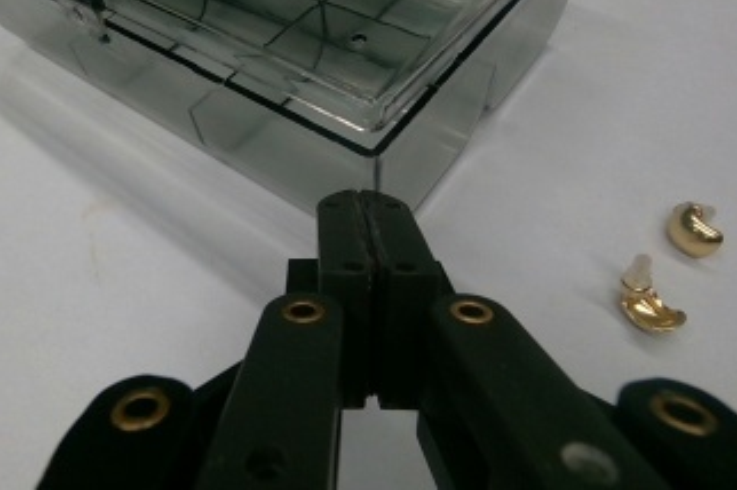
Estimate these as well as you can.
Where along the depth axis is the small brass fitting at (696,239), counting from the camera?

0.12 m.

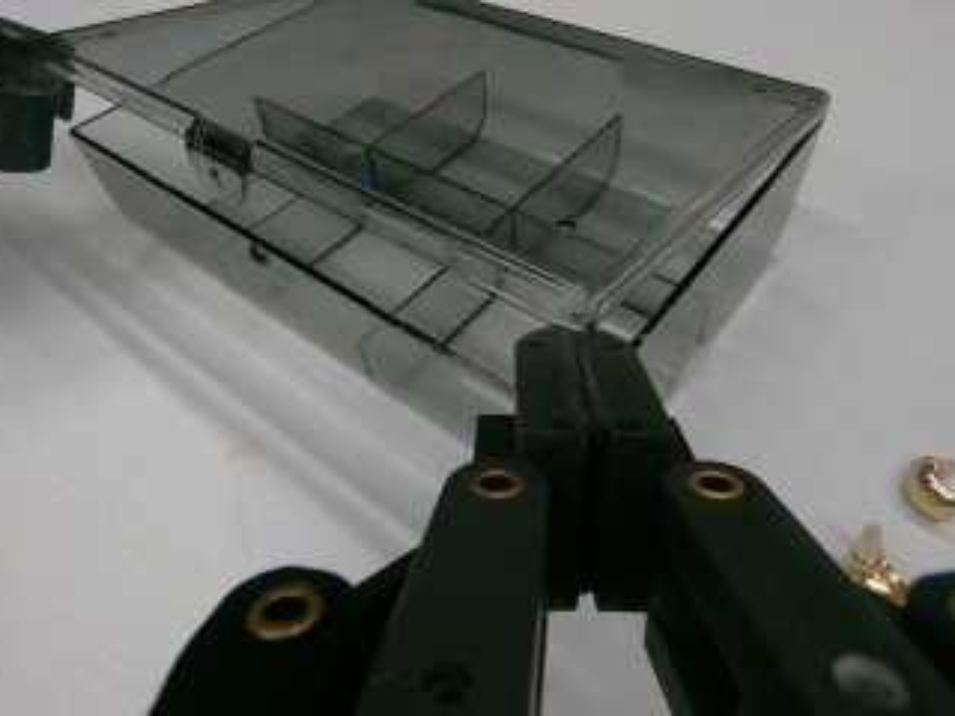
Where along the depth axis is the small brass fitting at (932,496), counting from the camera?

0.14 m.

